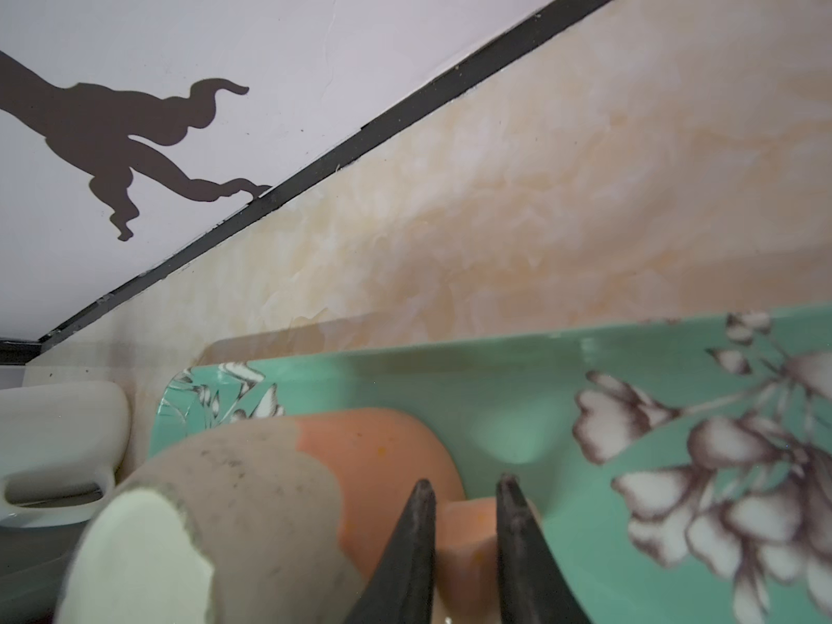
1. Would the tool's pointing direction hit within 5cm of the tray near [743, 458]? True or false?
false
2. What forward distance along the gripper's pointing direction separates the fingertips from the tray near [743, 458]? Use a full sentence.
The forward offset of the tray near [743, 458] from the gripper's fingertips along the tool axis is 0.012m.
